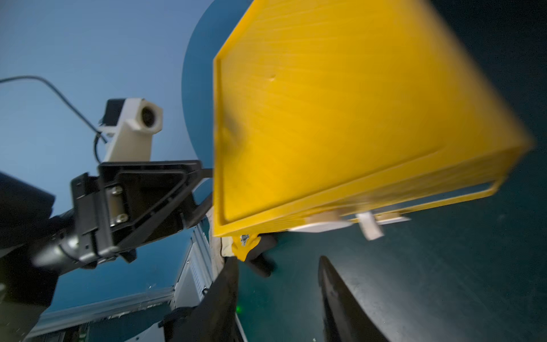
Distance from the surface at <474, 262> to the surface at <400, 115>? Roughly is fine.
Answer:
About 23 cm apart.
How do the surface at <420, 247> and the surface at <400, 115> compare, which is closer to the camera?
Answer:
The nearer one is the surface at <400, 115>.
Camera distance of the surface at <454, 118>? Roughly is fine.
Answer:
Maybe 7 cm.
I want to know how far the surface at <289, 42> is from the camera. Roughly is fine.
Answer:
15 cm from the camera.
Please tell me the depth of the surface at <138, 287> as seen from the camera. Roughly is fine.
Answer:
Its depth is about 73 cm.
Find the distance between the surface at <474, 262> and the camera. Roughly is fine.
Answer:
Roughly 20 cm.
